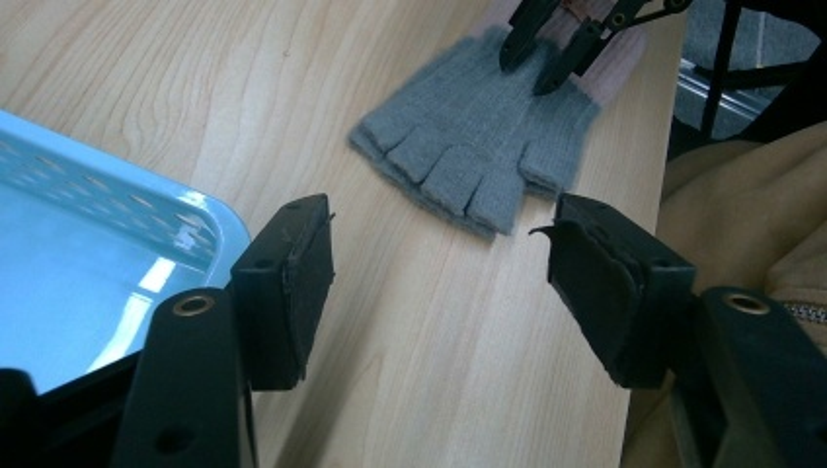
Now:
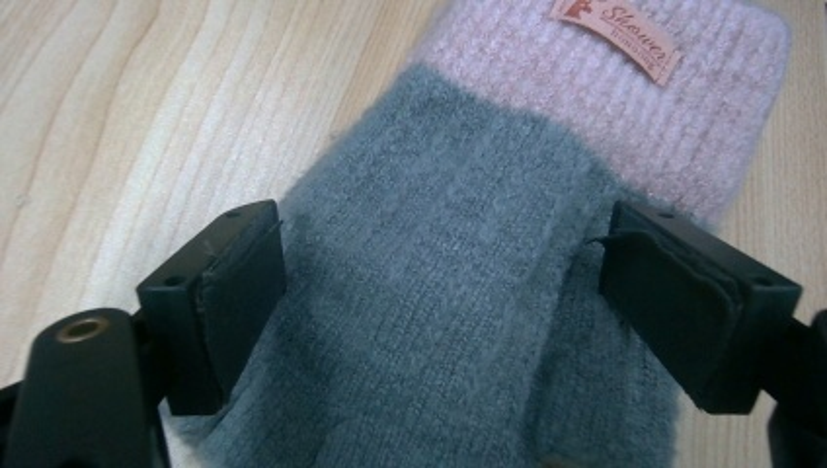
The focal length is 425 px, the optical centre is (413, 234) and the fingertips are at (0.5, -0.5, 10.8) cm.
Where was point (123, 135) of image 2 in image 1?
[333, 32]
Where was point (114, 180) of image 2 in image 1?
[330, 51]
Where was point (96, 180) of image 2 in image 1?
[321, 50]
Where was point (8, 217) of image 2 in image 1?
[280, 60]
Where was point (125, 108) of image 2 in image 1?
[333, 20]
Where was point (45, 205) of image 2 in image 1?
[297, 58]
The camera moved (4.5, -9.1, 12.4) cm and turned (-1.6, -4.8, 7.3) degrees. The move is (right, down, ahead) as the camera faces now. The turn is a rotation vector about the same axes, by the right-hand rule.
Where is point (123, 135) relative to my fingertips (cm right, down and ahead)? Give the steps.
Match in image 1: (333, 32)
Lens distortion: small
With the camera's turn undone = (333, 32) rotated by (1.6, 4.8, -7.3) degrees = (343, 30)
Disparity in x = 343 − 123 = 220 px
Pixels from centre = 343 − 413 = -70 px
Depth = (focal length × move right − pixels from centre × move ahead) / disparity = (425 × 4.5 − (-70) × 12.4) / 220 = (1912.5 − (-868)) / 220 = 2780.5 / 220 = 12.6 cm
Right of the camera = (x − centre x) × depth / focal length = (123 − 413) × 12.6 / 425 = -8.6 cm
Down from the camera = (y − centre y) × depth / focal length = (135 − 234) × 12.6 / 425 = -2.9 cm
From the fingertips = (right, down, depth) − fingertips = (-8.6, -2.9, 12.6) − (0.5, -0.5, 10.8) = (-9.1, -2.4, 1.8) cm
Between the fingers? no
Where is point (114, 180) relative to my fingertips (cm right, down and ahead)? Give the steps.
Match in image 1: (330, 51)
Lens distortion: small
With the camera's turn undone = (330, 51) rotated by (1.6, 4.8, -7.3) degrees = (342, 49)
Disparity in x = 342 − 114 = 228 px
Pixels from centre = 342 − 413 = -71 px
Depth = (focal length × move right − pixels from centre × move ahead) / disparity = (425 × 4.5 − (-71) × 12.4) / 228 = (1912.5 − (-880.4)) / 228 = 2792.9 / 228 = 12.2 cm
Right of the camera = (x − centre x) × depth / focal length = (114 − 413) × 12.2 / 425 = -8.6 cm
Down from the camera = (y − centre y) × depth / focal length = (180 − 234) × 12.2 / 425 = -1.6 cm
From the fingertips = (right, down, depth) − fingertips = (-8.6, -1.6, 12.2) − (0.5, -0.5, 10.8) = (-9.1, -1.1, 1.4) cm
Between the fingers? no
